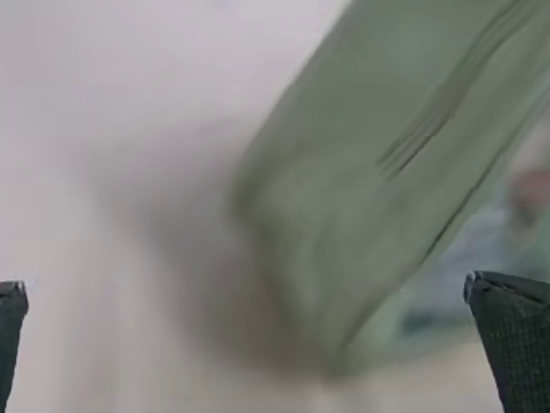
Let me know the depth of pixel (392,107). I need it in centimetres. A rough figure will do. 22 centimetres.
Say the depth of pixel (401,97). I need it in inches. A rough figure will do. 8 inches.
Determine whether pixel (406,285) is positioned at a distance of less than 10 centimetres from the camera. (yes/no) No.
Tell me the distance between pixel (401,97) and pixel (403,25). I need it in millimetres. 22 millimetres.
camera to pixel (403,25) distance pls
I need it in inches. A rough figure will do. 8 inches.
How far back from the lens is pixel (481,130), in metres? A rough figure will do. 0.20 metres.
